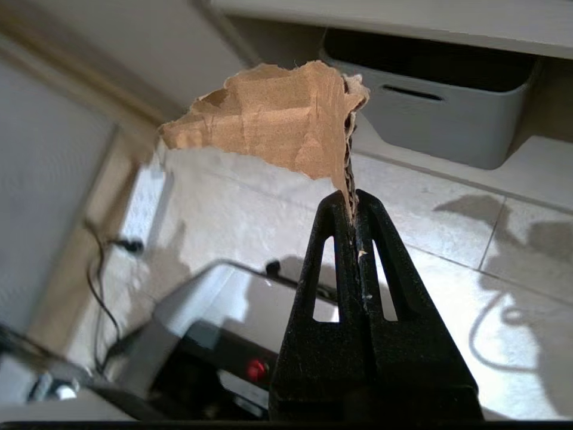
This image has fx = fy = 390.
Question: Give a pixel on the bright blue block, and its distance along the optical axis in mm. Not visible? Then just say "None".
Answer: None

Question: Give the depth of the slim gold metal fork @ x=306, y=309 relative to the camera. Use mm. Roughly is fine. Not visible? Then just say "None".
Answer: None

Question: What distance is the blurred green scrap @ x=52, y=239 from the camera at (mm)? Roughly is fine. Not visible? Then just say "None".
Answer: None

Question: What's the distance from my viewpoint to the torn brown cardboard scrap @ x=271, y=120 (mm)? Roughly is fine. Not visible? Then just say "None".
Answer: 126

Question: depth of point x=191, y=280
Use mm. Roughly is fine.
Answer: 619

